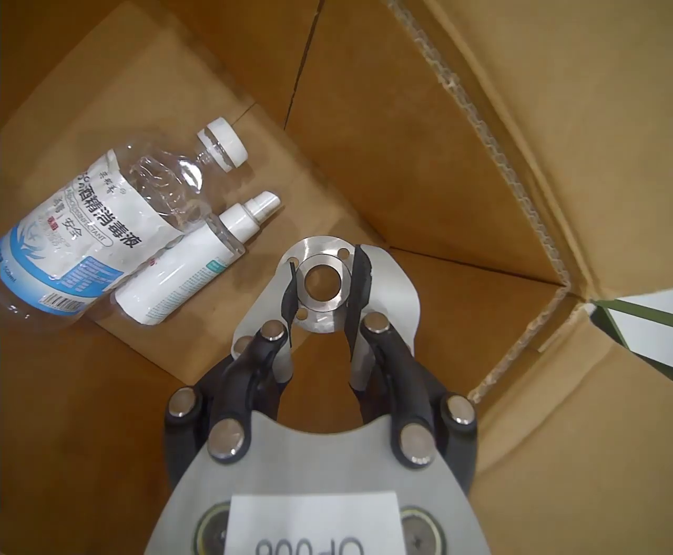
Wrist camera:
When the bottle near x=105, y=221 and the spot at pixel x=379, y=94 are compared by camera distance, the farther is the bottle near x=105, y=221.
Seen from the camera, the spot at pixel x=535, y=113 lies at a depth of 71 mm.
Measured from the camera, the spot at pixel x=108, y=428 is 147 mm away.
